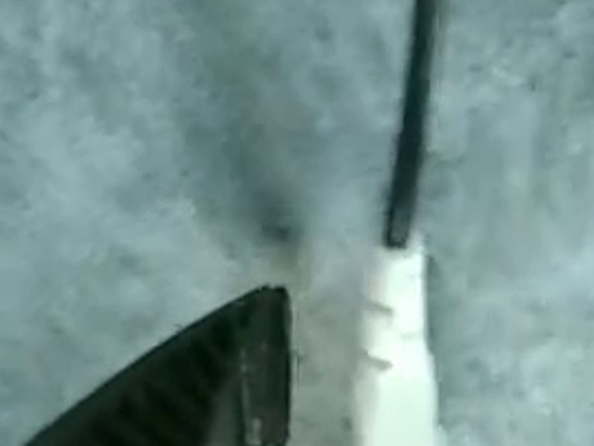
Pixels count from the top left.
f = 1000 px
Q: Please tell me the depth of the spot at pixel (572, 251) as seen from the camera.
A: 13.7 cm
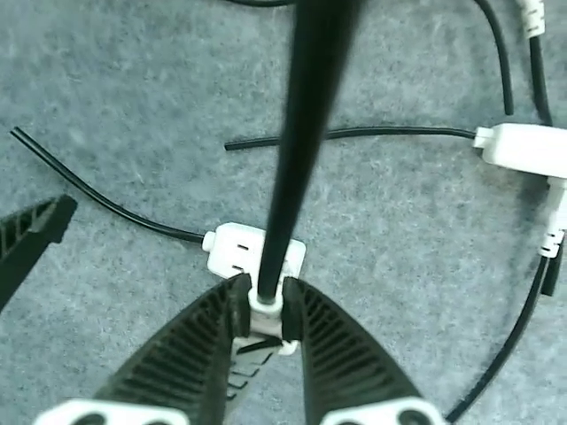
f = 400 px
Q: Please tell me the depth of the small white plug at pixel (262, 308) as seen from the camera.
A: 11.7 cm
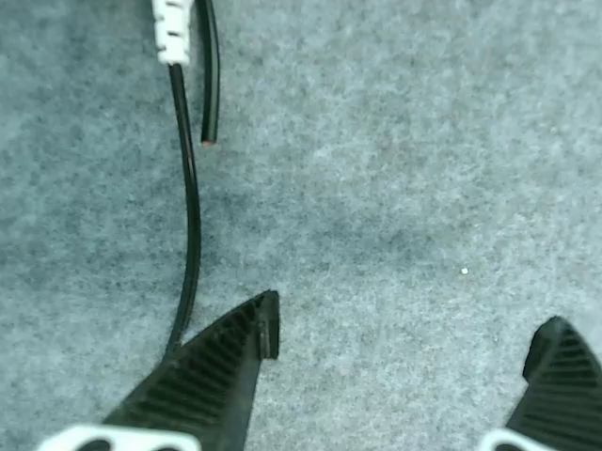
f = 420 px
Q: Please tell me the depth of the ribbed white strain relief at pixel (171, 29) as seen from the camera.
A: 11.0 cm
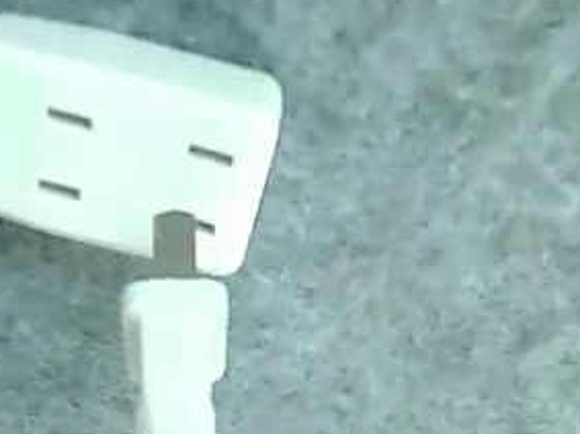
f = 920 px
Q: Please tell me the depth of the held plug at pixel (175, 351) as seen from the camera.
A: 12.7 cm
